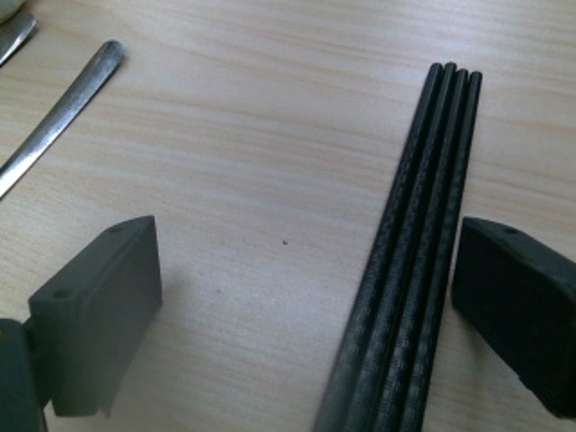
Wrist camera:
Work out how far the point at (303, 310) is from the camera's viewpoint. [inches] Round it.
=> About 4 inches
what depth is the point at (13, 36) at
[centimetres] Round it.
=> About 15 centimetres
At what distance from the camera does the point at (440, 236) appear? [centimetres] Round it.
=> About 11 centimetres
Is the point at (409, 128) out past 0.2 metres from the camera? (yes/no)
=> No
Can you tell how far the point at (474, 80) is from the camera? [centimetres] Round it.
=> About 14 centimetres
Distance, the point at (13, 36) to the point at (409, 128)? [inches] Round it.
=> About 6 inches
